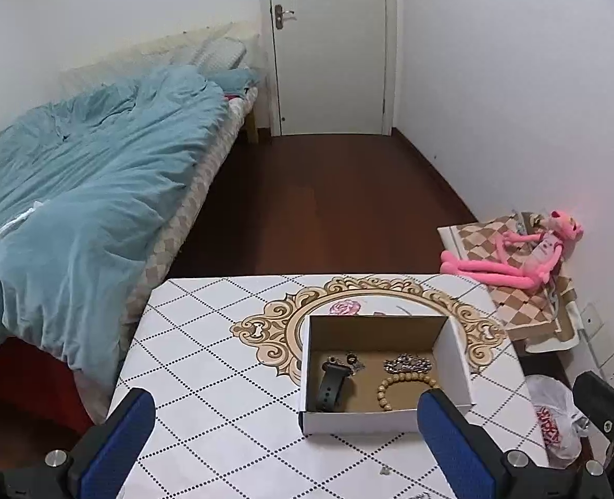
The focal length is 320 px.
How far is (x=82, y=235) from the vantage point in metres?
0.379

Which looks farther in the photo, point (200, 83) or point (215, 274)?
point (200, 83)

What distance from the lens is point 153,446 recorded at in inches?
11.32

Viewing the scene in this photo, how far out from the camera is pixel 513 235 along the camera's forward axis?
882 mm

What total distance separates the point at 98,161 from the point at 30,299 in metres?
0.510

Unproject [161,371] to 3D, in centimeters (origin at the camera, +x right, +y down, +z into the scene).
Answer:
(-19.4, 15.8, 37.1)

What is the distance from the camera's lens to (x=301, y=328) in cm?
43.1

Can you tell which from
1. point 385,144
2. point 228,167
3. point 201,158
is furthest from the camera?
point 385,144

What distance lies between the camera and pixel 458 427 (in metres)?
0.079

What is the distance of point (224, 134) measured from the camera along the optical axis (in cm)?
115.2

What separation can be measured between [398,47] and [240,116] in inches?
55.86

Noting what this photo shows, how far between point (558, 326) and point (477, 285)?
1.619 ft

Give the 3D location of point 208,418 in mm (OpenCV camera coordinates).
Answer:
(-115, 195, 324)

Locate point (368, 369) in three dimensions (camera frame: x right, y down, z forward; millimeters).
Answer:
(80, 148, 377)

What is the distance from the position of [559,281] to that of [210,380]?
97.2 centimetres

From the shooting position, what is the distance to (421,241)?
133.5 centimetres

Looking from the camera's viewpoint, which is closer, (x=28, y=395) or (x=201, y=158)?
(x=28, y=395)

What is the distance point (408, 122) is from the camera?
6.869ft

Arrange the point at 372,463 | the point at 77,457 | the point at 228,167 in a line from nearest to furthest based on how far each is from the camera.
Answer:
the point at 77,457 → the point at 372,463 → the point at 228,167

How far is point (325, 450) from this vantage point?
297 mm

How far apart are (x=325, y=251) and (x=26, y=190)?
1.094 meters

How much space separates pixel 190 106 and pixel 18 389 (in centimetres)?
103.8
